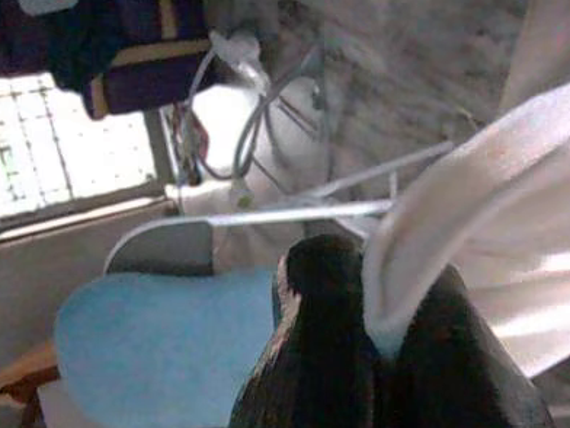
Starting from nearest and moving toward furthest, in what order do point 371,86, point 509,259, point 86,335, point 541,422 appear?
1. point 541,422
2. point 509,259
3. point 86,335
4. point 371,86

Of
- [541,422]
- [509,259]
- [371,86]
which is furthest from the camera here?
[371,86]

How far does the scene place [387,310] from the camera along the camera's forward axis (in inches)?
2.57

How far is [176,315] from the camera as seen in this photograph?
32.01 inches

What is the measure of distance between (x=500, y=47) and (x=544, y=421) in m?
0.992

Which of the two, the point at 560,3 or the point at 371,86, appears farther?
the point at 371,86

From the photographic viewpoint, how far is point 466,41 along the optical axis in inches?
39.78

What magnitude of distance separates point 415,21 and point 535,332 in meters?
1.105

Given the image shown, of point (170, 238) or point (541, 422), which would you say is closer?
point (541, 422)

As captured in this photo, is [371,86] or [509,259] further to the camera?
[371,86]

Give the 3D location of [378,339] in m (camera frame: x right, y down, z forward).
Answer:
(0.010, 0.014, 0.064)

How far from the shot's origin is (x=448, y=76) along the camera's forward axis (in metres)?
1.074

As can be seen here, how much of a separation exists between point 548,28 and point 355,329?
932 mm

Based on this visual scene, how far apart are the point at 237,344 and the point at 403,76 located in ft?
2.196

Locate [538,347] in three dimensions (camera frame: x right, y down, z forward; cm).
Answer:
(4.8, 2.5, 10.5)

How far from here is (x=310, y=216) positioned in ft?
2.744

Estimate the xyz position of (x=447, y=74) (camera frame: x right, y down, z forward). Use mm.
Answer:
(301, -258, 1073)

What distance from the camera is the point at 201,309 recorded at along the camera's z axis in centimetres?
81.7

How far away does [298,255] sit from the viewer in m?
0.073

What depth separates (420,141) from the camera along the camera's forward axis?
1.191 m

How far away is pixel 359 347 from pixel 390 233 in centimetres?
1.6

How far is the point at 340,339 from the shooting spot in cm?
6.2
